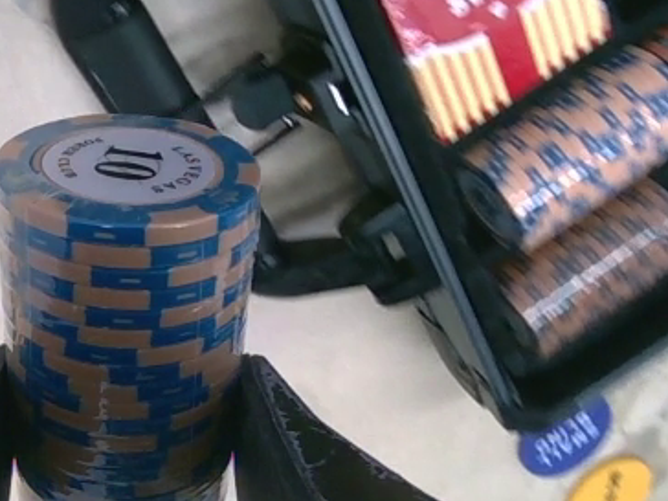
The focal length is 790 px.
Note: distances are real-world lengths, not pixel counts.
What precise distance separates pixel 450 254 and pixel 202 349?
0.155 m

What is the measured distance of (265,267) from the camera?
10.43 inches

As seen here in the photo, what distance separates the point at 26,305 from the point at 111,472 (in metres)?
0.030

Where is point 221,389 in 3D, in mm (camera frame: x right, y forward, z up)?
(-18, 123, -22)

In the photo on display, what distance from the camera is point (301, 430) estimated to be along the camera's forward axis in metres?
0.103

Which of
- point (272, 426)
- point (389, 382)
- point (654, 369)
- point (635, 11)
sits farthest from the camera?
point (654, 369)

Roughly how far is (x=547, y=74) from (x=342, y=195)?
0.077 meters

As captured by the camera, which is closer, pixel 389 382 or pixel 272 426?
pixel 272 426

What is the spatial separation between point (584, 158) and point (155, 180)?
0.190 metres

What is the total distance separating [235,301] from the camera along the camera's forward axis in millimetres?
117

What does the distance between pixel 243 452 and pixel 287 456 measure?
3.1 centimetres

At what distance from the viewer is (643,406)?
1.372ft

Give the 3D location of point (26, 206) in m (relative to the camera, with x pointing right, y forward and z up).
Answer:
(-0.041, 0.100, 0.006)

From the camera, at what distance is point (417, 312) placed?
319 mm

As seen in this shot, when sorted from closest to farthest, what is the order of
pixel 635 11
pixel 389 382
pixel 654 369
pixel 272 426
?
1. pixel 272 426
2. pixel 635 11
3. pixel 389 382
4. pixel 654 369

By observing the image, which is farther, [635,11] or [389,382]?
[389,382]

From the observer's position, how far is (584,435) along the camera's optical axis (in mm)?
404

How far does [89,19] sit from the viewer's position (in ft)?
0.680

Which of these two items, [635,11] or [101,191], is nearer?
[101,191]

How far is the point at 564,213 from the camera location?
275mm

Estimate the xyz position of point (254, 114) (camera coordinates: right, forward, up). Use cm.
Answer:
(-2.5, 23.7, 4.1)

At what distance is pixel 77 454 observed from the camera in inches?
4.60

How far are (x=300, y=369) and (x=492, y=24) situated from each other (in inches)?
5.75
